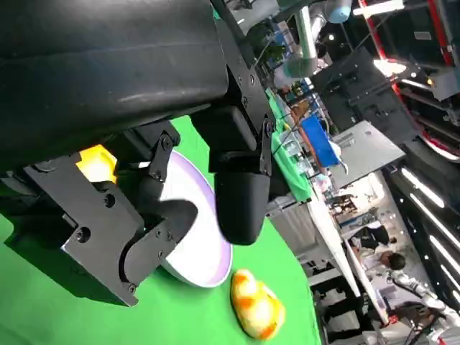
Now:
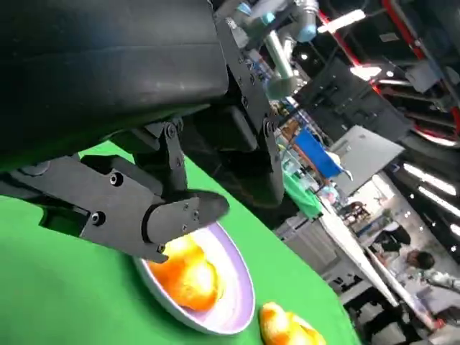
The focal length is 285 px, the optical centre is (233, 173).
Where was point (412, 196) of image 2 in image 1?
[401, 200]
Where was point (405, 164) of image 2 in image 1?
[403, 169]
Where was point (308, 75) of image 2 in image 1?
[331, 58]
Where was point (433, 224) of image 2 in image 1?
[414, 231]
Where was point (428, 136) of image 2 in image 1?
[433, 146]
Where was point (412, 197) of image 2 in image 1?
[401, 201]
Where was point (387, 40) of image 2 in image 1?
[420, 38]
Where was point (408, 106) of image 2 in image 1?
[422, 111]
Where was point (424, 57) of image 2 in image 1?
[452, 65]
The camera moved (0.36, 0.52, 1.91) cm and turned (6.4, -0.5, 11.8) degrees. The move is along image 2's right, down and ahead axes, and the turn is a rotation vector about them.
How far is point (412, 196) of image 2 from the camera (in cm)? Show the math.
In image 1: (401, 200)
Lens distortion: small
Without the rotation = (401, 200) rotated by (-6.4, 0.5, -11.8) degrees = (411, 197)
Disparity in x = 411 - 412 = -1 px, too small to triangulate
Estimated depth ~ 568.3 cm
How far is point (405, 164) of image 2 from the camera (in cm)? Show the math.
In image 1: (403, 169)
Lens distortion: small
Without the rotation = (403, 169) rotated by (-6.4, 0.5, -11.8) degrees = (405, 166)
Disparity in y = 166 - 164 = 2 px, too small to triangulate
Estimated depth ~ 574.8 cm
